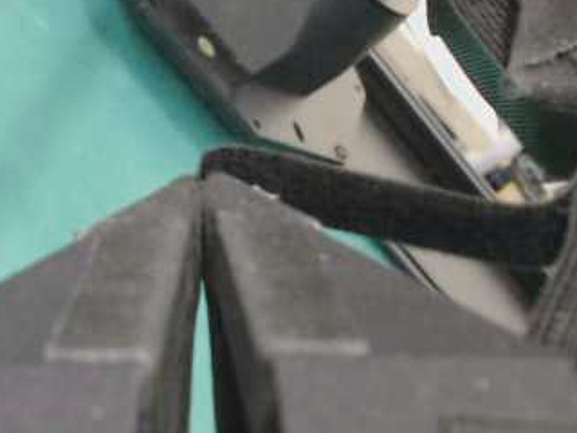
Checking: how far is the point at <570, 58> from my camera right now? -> approx. 14.5 centimetres
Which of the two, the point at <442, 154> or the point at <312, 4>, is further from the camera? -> the point at <442, 154>
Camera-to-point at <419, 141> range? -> approx. 82.3 centimetres
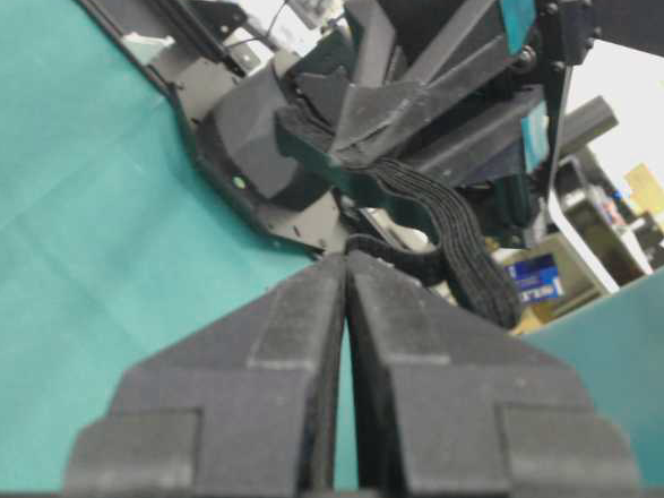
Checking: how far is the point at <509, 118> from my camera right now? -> approx. 23.7 centimetres
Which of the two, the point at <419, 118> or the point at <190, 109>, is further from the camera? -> the point at <190, 109>
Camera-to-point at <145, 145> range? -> approx. 59.1 centimetres
